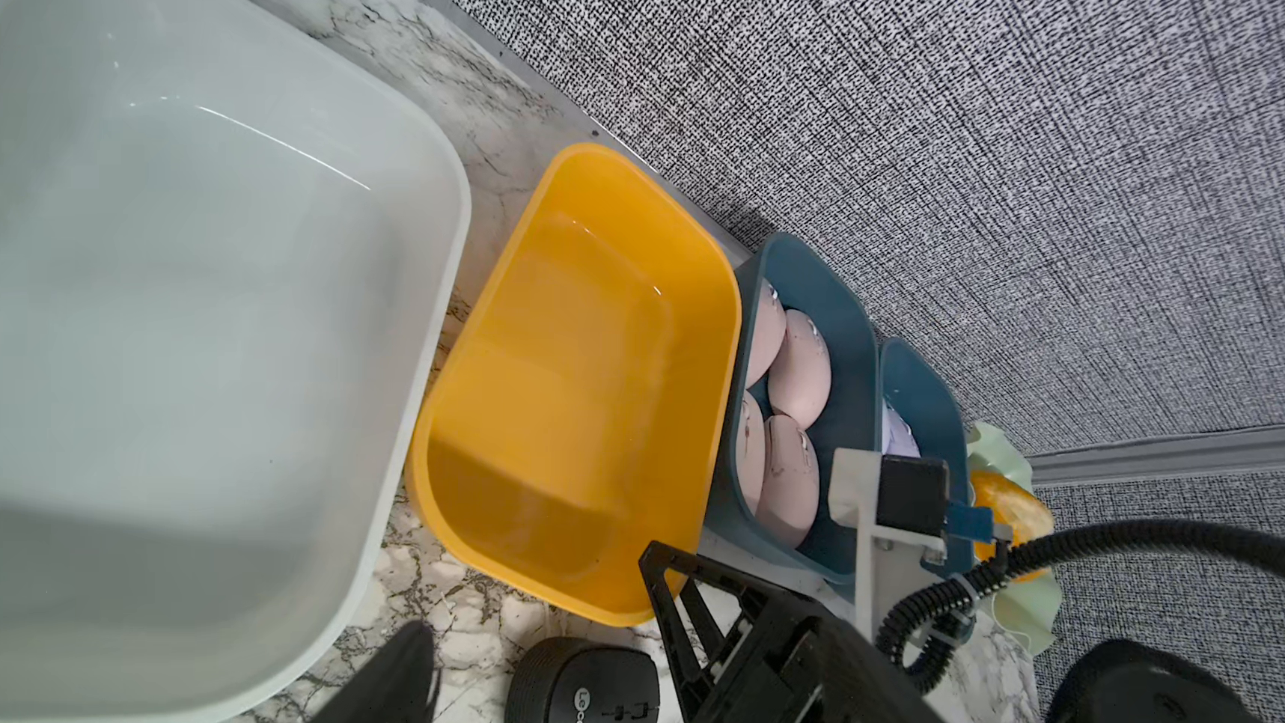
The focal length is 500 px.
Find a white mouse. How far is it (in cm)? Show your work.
Position in the image: (798, 385)
Edges: (790, 415), (814, 326)
Size in pixels = sqrt((814 - 790)**2 + (415 - 326)**2) = 92 px
Physical size ~ 8.0 cm
Distance = focal length * physical size / size in pixels = 500 * 8.0 / 92 = 43.5 cm
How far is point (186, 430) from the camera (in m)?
0.210
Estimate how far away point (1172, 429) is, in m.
0.623
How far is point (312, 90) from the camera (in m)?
0.235
